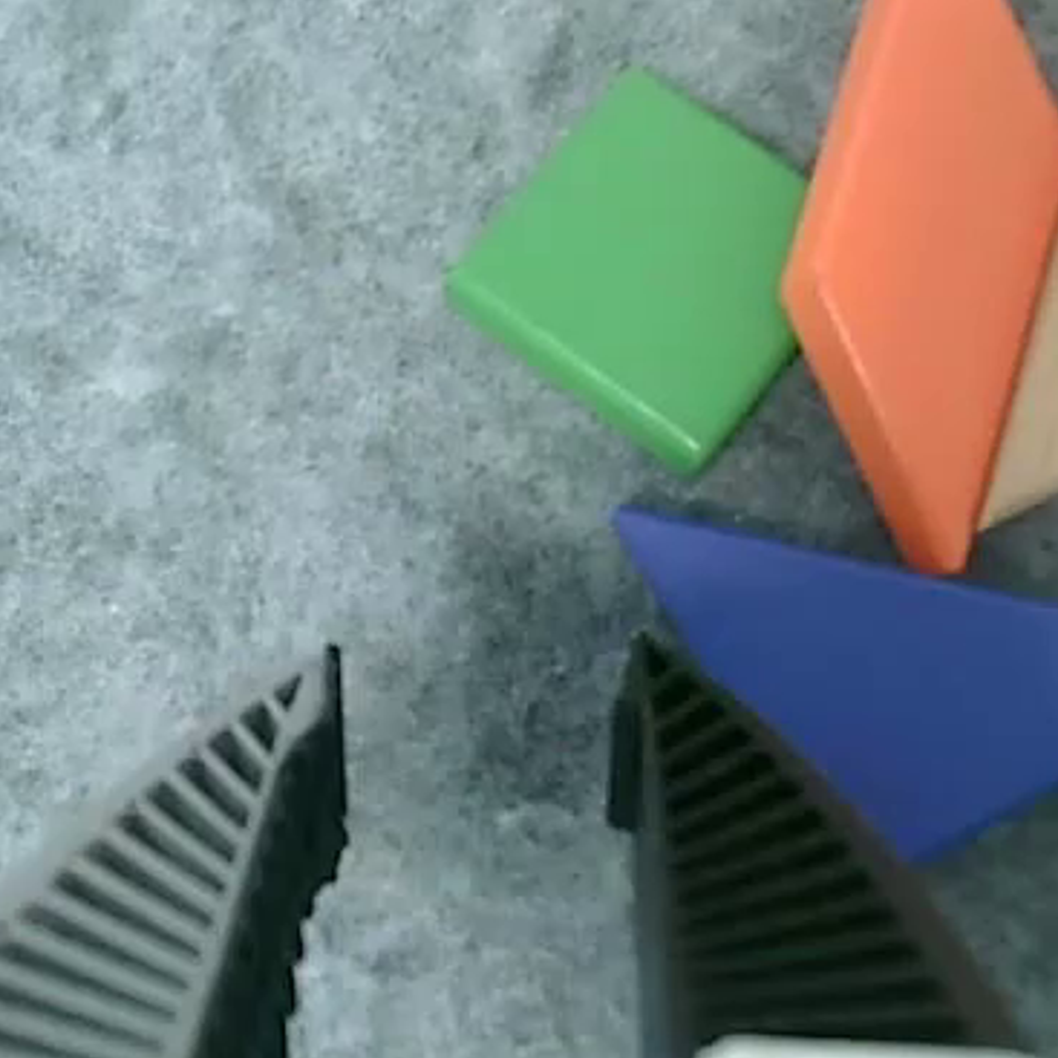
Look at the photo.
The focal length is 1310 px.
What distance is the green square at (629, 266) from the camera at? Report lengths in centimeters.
approx. 13.3 cm
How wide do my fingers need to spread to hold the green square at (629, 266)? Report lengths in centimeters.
approx. 3.3 cm
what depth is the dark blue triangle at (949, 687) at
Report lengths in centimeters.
approx. 12.1 cm
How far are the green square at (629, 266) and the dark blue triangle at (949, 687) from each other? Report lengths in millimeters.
approx. 51 mm
